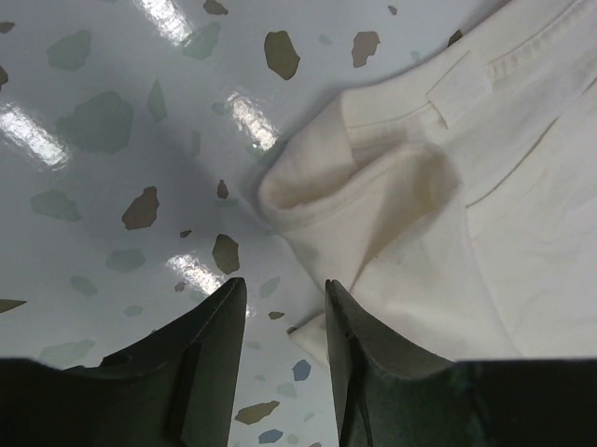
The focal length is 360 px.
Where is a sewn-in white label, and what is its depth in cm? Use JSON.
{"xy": [465, 86], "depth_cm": 18.1}
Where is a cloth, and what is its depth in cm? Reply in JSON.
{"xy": [384, 216], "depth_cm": 18.9}
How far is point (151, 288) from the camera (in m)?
0.165
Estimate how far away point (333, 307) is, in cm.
11.3
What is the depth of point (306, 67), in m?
0.155
